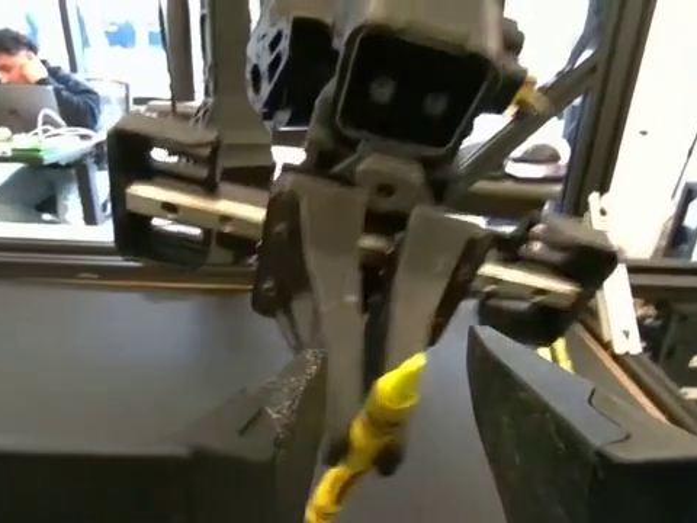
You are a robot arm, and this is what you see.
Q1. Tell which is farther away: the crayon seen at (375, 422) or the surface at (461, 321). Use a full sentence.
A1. Comparing the crayon seen at (375, 422) with the surface at (461, 321), the object at greater depth is the surface at (461, 321).

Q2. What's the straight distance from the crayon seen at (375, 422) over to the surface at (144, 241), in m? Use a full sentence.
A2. The estimated distance from the surface at (144, 241) to the crayon seen at (375, 422) is 0.120 metres.

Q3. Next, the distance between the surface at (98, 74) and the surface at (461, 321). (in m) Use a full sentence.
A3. The estimated distance from the surface at (461, 321) to the surface at (98, 74) is 3.048 metres.

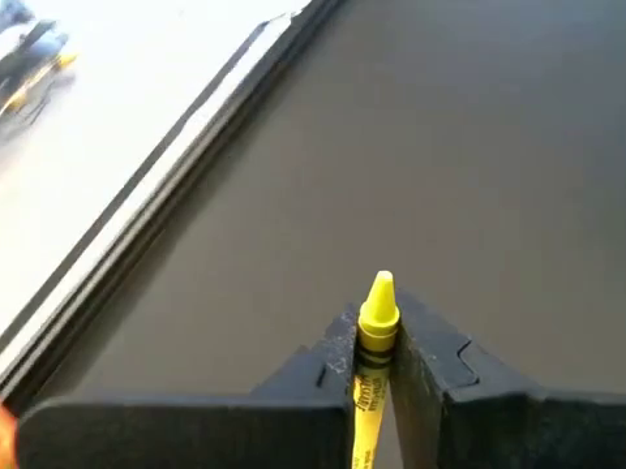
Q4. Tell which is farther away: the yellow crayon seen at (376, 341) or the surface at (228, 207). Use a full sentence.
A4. Comparing the yellow crayon seen at (376, 341) with the surface at (228, 207), the object at greater depth is the surface at (228, 207).

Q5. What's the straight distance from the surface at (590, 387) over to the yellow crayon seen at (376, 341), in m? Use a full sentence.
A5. The estimated distance from the yellow crayon seen at (376, 341) to the surface at (590, 387) is 0.170 metres.

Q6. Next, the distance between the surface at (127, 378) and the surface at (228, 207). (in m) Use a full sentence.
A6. The estimated distance from the surface at (228, 207) to the surface at (127, 378) is 0.140 metres.

